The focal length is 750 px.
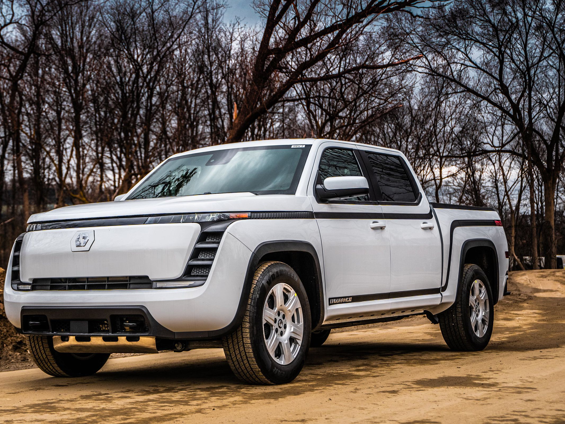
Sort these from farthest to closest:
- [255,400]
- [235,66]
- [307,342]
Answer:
[235,66] > [307,342] > [255,400]

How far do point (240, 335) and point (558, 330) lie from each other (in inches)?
259

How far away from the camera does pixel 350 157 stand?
23.2 ft

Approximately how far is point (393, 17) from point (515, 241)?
2109 centimetres

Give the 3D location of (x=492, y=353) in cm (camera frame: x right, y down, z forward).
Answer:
(218, 147, 779)

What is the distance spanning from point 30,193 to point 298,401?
21.9 m

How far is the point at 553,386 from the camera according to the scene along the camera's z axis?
215 inches

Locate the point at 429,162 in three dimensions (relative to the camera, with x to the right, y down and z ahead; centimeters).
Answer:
(633, -214, 3231)

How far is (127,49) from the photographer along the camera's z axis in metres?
22.5

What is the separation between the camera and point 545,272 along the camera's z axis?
1848cm

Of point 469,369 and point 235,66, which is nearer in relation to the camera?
point 469,369

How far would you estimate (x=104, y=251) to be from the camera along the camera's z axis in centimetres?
532

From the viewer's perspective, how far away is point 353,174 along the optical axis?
6.99 metres

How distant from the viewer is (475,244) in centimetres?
829

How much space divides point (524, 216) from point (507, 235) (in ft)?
11.1

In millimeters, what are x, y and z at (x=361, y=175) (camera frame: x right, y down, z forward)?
(743, -348, 7046)

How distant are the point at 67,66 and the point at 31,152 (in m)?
4.00

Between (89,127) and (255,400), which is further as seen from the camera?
(89,127)

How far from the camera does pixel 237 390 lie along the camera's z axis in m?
5.43

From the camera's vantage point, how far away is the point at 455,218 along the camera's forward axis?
8.05m

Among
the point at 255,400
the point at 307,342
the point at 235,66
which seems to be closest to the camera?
the point at 255,400

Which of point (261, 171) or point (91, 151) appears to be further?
point (91, 151)

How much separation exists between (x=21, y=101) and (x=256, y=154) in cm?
1573
